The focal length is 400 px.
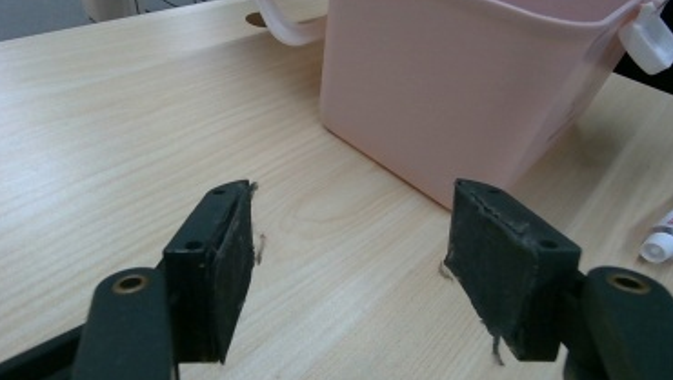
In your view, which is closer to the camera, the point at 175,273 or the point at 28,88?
the point at 175,273

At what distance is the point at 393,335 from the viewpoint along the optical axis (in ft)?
0.640

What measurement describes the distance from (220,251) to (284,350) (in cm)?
12.5

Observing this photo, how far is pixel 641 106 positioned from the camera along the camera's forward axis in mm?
409

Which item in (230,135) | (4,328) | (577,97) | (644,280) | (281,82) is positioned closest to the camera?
(644,280)

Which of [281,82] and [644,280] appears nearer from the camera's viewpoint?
[644,280]

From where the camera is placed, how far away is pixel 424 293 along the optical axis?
0.215 m

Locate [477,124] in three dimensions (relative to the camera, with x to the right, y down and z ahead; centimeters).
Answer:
(7.6, -3.5, 21.5)

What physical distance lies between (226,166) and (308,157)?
0.058 metres

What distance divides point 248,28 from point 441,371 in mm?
391

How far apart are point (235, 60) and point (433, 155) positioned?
0.228 m

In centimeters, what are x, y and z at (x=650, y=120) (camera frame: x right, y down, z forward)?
(30.4, -6.7, 39.1)

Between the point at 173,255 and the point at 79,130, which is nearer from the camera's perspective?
the point at 173,255

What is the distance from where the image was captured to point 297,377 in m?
0.174

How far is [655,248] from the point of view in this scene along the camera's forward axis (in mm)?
247

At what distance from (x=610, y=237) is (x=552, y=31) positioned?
16.6cm

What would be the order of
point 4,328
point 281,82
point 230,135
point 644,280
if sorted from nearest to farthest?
point 644,280 → point 4,328 → point 230,135 → point 281,82

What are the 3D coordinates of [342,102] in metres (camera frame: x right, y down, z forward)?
(0.004, -0.063, 0.282)

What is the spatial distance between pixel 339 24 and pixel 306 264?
0.152m

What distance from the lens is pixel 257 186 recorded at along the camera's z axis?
255 millimetres

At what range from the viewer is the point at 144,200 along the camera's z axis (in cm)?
23.4

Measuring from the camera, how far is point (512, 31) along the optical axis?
6.98 inches

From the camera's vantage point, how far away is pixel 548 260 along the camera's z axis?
0.071 m
